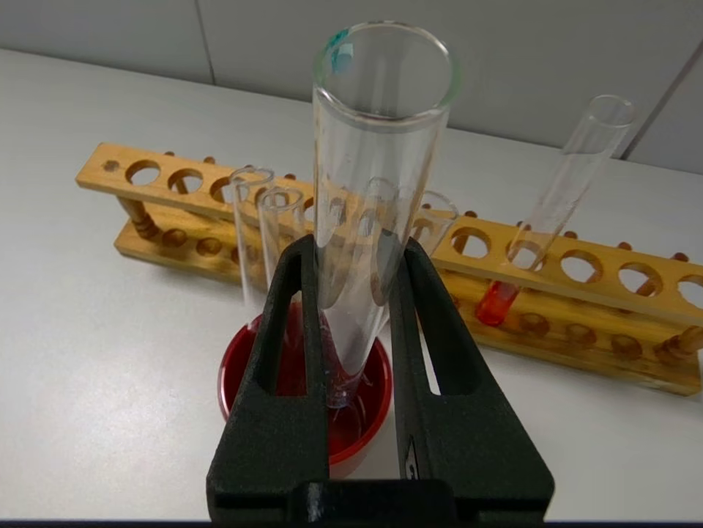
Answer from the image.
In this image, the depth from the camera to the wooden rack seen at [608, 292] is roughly 26 centimetres.
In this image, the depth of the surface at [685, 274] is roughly 27 centimetres.
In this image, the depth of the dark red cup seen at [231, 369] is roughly 22 centimetres.
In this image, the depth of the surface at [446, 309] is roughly 11 centimetres.
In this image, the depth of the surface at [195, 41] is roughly 46 centimetres.
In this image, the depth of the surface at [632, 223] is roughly 40 centimetres.
